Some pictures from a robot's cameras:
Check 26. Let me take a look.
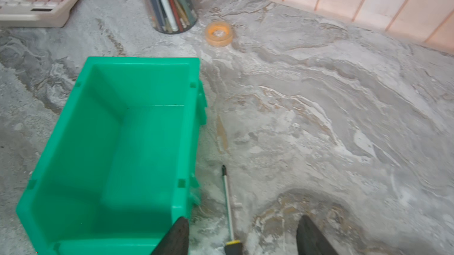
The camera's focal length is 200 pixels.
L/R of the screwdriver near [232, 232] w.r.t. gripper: left
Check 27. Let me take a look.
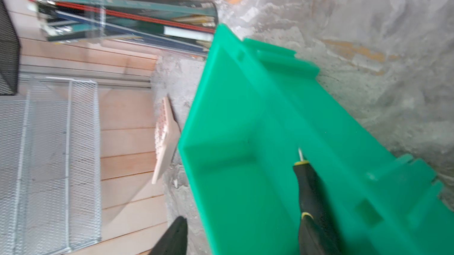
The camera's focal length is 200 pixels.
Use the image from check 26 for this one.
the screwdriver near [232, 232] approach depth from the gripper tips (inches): 3
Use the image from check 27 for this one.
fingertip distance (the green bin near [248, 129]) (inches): 5
